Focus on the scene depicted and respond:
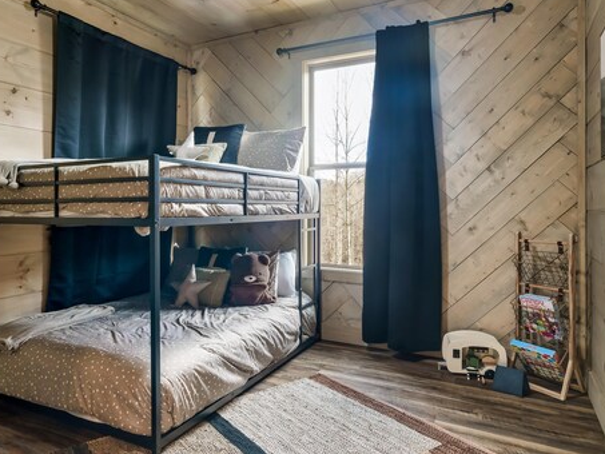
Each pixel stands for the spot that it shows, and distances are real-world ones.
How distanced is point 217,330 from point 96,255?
1083 millimetres

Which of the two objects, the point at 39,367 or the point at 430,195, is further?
the point at 430,195

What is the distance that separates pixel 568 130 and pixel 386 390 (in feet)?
5.95

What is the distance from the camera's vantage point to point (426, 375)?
266cm

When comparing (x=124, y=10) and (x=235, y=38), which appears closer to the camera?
(x=124, y=10)

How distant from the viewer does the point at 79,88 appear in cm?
265

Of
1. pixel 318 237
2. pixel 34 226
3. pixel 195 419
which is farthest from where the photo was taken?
pixel 318 237

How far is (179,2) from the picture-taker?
285 cm

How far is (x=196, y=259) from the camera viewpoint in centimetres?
315

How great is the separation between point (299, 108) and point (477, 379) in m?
2.15

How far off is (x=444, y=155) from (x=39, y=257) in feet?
8.52

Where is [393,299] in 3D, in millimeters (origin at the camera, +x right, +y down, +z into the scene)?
(583, 467, 2888)

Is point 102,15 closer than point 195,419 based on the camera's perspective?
No

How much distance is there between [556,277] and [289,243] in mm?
1750

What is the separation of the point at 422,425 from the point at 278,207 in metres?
1.37

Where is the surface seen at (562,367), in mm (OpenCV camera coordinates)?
(1447, 781, 2556)

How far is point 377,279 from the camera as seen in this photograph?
9.78ft

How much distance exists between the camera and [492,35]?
2.72m

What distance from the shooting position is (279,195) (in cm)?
268

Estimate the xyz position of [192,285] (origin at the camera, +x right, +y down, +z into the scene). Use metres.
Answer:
(-0.71, 0.37, 2.81)

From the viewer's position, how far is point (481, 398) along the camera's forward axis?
2388 mm

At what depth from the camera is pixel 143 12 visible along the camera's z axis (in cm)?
299

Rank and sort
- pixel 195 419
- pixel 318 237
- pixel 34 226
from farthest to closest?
pixel 318 237
pixel 34 226
pixel 195 419
